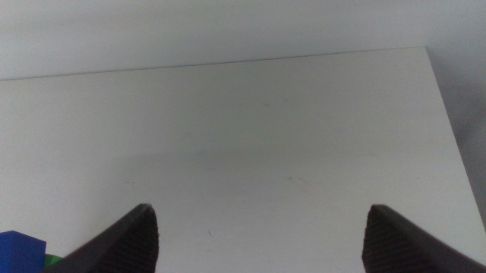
To point straight at the blue cube located at (23,249), the robot's hand shifts in its camera picture down.
Compared with the jaws, the blue cube located at (23,249) is off to the left.
